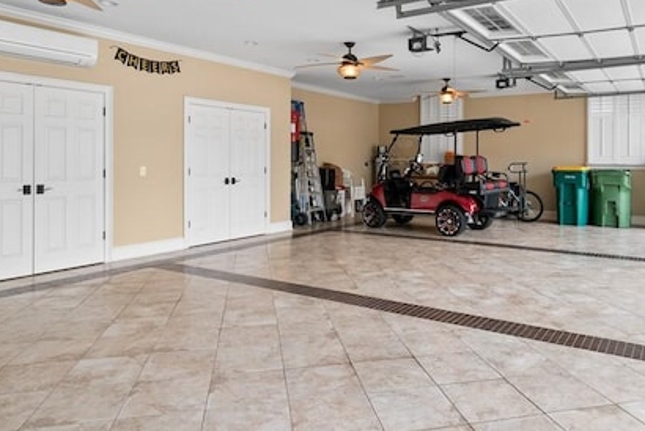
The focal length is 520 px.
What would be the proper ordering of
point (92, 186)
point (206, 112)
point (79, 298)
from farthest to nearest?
point (206, 112) > point (92, 186) > point (79, 298)

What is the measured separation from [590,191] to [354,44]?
5889mm

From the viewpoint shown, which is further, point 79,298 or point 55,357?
point 79,298

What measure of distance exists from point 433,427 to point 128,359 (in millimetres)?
2087

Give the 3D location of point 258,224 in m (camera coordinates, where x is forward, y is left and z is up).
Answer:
(9.21, 1.07, -0.14)

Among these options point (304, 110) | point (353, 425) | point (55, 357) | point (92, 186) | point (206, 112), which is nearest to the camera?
point (353, 425)

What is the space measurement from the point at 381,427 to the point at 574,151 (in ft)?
33.2

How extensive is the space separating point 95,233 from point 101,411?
451 centimetres

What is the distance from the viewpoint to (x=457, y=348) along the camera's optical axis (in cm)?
352

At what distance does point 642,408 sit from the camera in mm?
2566

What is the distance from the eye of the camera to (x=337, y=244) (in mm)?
8108

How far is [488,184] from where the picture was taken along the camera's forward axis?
29.2 ft

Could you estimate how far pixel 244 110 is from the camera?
8762 millimetres

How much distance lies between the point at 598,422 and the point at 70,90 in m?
6.50

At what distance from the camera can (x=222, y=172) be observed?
8.51m

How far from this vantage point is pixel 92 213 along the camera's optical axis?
6.89 m

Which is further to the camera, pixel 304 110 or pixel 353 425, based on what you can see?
pixel 304 110

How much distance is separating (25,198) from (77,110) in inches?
48.0

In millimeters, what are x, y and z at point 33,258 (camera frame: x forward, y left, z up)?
(6353, 3279, -487)

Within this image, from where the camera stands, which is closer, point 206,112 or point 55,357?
point 55,357

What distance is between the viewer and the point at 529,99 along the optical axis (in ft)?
37.0

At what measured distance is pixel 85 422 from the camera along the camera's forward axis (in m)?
2.73

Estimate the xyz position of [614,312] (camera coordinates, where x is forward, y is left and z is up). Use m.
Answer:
(4.20, -2.45, -0.81)
